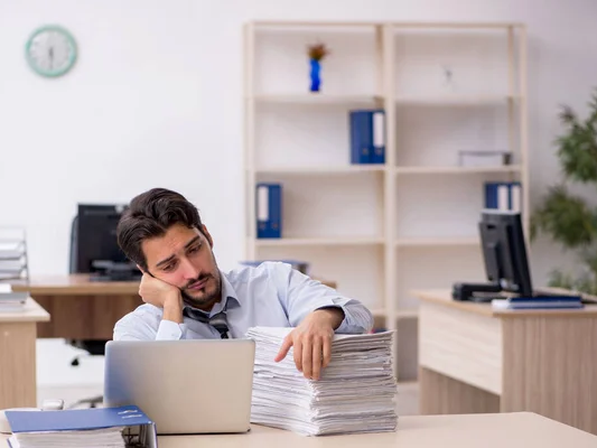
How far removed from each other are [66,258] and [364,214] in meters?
1.93

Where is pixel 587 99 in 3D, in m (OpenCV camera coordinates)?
(1.93, -0.83, 6.96)

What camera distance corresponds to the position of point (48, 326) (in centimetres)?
522

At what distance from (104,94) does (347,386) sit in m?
4.74

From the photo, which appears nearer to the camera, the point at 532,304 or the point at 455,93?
the point at 532,304

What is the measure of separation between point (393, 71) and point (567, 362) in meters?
2.74

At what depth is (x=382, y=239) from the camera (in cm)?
655

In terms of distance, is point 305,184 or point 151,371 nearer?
point 151,371

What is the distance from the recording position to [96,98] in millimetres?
6467

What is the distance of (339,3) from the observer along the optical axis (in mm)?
6753

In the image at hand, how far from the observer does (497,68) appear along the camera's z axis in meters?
6.89

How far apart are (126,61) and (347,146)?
4.98 ft

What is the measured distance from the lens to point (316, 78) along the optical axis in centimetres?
644

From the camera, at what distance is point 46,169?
21.1 ft

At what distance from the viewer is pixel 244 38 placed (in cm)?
655

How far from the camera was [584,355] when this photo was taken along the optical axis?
4228 millimetres

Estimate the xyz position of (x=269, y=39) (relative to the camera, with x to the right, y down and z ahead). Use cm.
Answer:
(-19, -118, 665)

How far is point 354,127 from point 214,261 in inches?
159

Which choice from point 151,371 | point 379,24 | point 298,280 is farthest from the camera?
point 379,24

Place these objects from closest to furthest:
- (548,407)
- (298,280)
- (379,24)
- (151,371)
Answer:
(151,371) → (298,280) → (548,407) → (379,24)

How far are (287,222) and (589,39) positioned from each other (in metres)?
2.38

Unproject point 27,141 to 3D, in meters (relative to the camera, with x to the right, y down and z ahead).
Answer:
(-1.68, -0.51, 6.40)

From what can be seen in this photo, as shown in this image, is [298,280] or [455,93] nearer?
[298,280]
